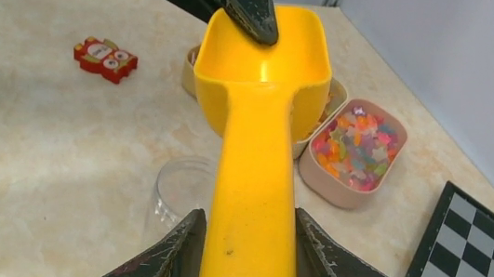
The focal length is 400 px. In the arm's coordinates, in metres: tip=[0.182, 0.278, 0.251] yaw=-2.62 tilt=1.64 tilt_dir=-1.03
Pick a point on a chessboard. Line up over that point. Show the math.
Chessboard: at (477, 260)
Spot straight below the gripper: (249, 217)
Error right in the picture ~ 0.361 m
Error up in the picture ~ 0.163 m, after correcting for the viewing angle (in raw pixels, the point is below the landing spot)
Picture right, in the arm's axes = (cos(yaw), sin(yaw)) = (cos(-2.62), sin(-2.62)) = (-0.867, -0.498)
Picture up, in the arm's axes = (-sin(yaw), cos(yaw)) = (0.498, -0.867)
Move = error right * picture right + error up * picture up = 0.361 * (-0.867, -0.498) + 0.163 * (0.498, -0.867) = (-0.232, -0.321) m
Target = tip + move = (0.182, 0.278) + (-0.232, -0.321) = (-0.050, -0.043) m
Distance to move = sqrt((-0.232)**2 + (-0.321)**2) = 0.396 m
Lined up before the move (within 0.02 m)? 0.396 >= 0.02, so no
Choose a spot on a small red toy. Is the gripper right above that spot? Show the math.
Small red toy: at (104, 60)
Spot straight below the gripper: (249, 217)
Error right in the picture ~ -0.128 m
Error up in the picture ~ 0.358 m
Picture right, in the arm's axes = (cos(yaw), sin(yaw)) = (cos(-2.62), sin(-2.62)) = (-0.867, -0.498)
Picture up, in the arm's axes = (-sin(yaw), cos(yaw)) = (0.498, -0.867)
Move = error right * picture right + error up * picture up = -0.128 * (-0.867, -0.498) + 0.358 * (0.498, -0.867) = (0.289, -0.247) m
Target = tip + move = (0.182, 0.278) + (0.289, -0.247) = (0.471, 0.031) m
Distance to move = sqrt(0.289**2 + (-0.247)**2) = 0.380 m
Lined up (within 0.02 m)? 0.380 >= 0.02, so no
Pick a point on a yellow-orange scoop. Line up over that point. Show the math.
Yellow-orange scoop: at (285, 88)
Spot straight below the gripper: (249, 217)
Error right in the picture ~ 0.006 m
Error up in the picture ~ 0.049 m
Picture right, in the arm's axes = (cos(yaw), sin(yaw)) = (cos(-2.62), sin(-2.62)) = (-0.867, -0.498)
Picture up, in the arm's axes = (-sin(yaw), cos(yaw)) = (0.498, -0.867)
Move = error right * picture right + error up * picture up = 0.006 * (-0.867, -0.498) + 0.049 * (0.498, -0.867) = (0.019, -0.045) m
Target = tip + move = (0.182, 0.278) + (0.019, -0.045) = (0.201, 0.233) m
Distance to move = sqrt(0.019**2 + (-0.045)**2) = 0.049 m
Lined up before the move (within 0.02 m)? 0.049 >= 0.02, so no
